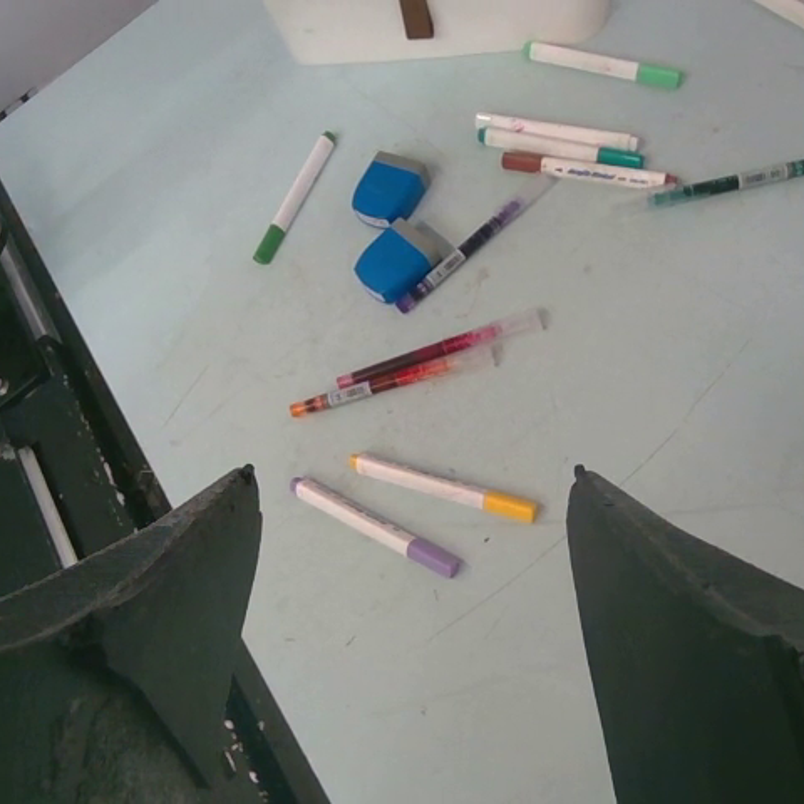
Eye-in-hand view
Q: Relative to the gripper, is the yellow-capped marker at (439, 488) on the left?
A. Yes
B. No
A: B
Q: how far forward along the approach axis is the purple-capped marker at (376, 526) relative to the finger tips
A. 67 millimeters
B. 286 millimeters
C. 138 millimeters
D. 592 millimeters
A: C
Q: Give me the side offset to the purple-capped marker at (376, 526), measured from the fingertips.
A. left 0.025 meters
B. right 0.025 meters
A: A
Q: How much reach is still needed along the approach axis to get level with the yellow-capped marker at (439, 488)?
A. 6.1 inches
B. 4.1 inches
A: A
